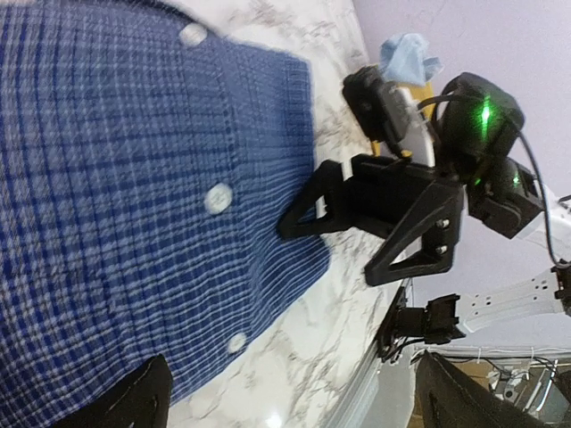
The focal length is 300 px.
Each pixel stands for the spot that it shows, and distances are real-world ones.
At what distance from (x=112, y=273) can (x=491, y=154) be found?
298 mm

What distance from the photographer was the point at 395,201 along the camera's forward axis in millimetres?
230

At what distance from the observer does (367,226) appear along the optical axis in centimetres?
26.6

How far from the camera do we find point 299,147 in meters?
0.250

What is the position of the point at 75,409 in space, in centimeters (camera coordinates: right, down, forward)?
(-8.4, 7.4, 8.0)

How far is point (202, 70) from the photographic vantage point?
14.1 centimetres

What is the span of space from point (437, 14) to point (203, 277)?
2.467 feet

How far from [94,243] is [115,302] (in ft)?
0.083

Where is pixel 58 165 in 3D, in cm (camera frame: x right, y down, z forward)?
(-8.3, -1.9, 8.4)

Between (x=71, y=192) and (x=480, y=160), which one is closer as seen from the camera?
(x=71, y=192)

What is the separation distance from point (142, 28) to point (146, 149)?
0.062m

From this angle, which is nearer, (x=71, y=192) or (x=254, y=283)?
(x=71, y=192)

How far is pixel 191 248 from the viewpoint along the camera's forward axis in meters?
0.134

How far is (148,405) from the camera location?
7.7 cm

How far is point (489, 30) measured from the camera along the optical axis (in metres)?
0.487

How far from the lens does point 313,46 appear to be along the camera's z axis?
35.9 cm

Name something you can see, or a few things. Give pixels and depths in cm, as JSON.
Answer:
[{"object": "shirt", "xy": [116, 197], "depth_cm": 10.4}]

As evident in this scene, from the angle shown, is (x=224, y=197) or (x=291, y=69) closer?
(x=224, y=197)
